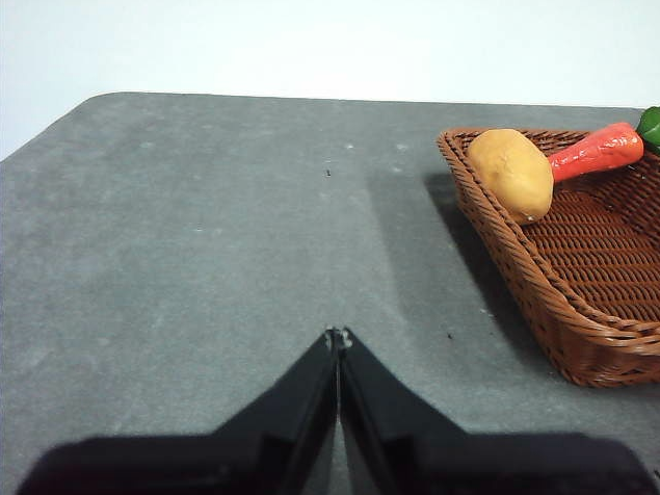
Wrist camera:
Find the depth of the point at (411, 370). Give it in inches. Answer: 10.9 inches or so.
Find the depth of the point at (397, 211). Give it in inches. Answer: 17.2 inches or so.
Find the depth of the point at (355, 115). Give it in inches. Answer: 26.1 inches or so.
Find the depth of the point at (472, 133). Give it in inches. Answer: 17.3 inches or so.
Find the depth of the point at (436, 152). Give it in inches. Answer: 22.1 inches or so.
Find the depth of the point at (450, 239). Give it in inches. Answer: 15.7 inches or so.
